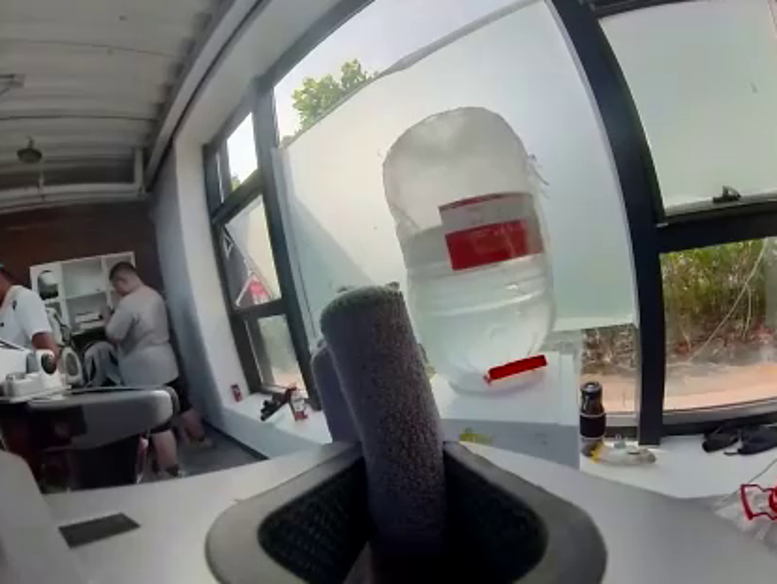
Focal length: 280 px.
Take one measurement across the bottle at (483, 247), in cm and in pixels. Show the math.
Actual span ≈ 22.7 cm
Endpoints: (406, 263), (543, 236)
Span in the image = √((543 - 406)² + (263 - 236)²) = 140 px
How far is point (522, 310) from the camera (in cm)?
41.2
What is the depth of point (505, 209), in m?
0.40
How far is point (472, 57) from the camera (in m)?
0.86
